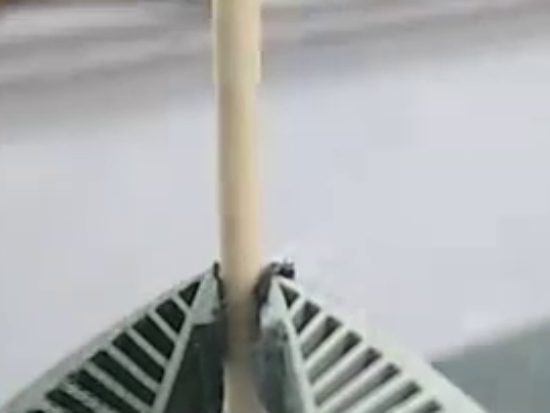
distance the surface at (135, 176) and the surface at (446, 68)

0.192 metres.

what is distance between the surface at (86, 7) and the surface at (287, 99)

0.133 metres.

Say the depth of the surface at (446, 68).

0.534 metres.

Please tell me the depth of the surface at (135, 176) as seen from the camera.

0.480 metres.

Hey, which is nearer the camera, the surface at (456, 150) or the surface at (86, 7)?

The surface at (86, 7).

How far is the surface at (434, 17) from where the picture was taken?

0.502 metres.

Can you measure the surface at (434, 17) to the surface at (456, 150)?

0.095 metres.

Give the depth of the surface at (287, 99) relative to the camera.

0.497 metres.

